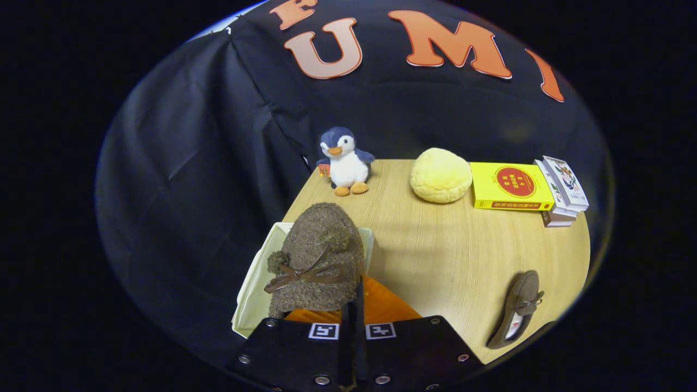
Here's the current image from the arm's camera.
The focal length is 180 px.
is the camera less than 0.2 m away from the wooden table at column 435, row 256
(yes/no) no
Is the separation between the plush penguin at column 345, row 161 and the camera under 0.4 m? (yes/no) no
Does the camera see the cream storage box at column 256, row 283 from a shorter distance than the yellow bun-shaped cushion at column 440, row 176? (yes/no) yes
Point column 291, row 324 closer than point column 490, row 151? (yes/no) yes
